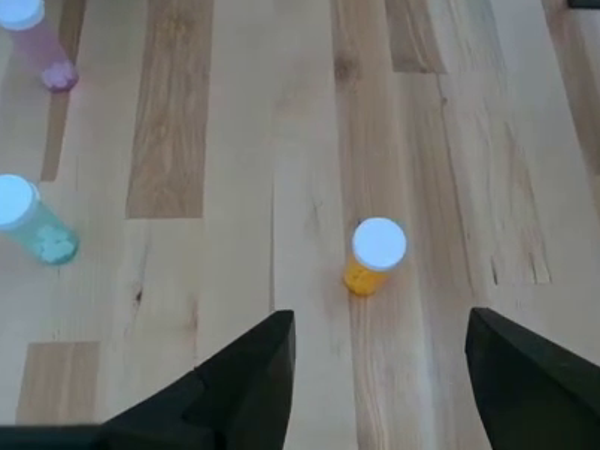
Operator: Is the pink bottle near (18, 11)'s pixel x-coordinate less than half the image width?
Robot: yes
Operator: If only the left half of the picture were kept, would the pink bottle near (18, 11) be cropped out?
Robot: no
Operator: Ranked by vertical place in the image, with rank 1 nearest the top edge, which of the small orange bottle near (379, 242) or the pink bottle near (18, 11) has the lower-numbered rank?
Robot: the pink bottle
